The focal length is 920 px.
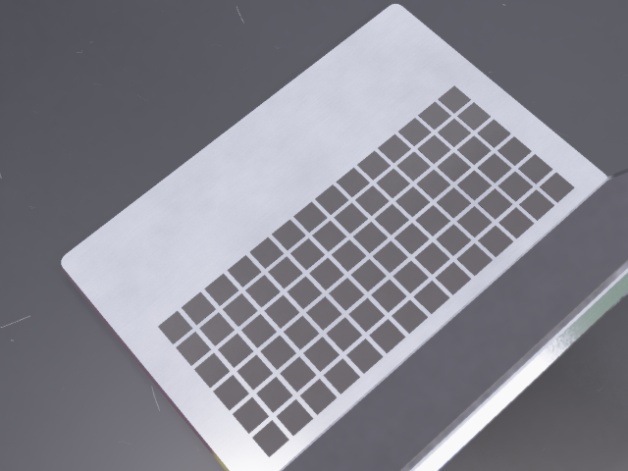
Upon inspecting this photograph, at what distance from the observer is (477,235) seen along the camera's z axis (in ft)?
1.943

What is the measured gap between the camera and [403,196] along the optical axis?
607 mm

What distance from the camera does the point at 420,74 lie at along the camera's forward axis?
64.9 centimetres

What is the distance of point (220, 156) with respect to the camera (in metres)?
0.632

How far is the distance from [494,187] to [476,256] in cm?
5.2

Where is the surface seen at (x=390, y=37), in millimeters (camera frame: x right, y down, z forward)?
(55, -143, 664)

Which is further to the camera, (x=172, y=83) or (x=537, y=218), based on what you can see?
(x=172, y=83)

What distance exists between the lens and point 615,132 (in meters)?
0.630

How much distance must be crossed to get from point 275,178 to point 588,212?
0.676 ft

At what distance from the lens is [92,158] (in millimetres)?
654

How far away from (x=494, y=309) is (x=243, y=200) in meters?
0.197

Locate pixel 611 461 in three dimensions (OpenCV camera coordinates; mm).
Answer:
(175, 133, 538)

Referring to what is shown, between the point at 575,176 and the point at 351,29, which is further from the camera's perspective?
the point at 351,29

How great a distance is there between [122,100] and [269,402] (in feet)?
0.850

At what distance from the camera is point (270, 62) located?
2.222 ft

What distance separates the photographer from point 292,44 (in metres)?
0.683

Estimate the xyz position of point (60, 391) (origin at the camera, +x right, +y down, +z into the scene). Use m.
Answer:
(-0.161, 0.099, 0.582)

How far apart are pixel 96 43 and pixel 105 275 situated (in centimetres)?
19.9

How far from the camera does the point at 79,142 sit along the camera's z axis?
660 millimetres

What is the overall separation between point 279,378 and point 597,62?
1.057ft
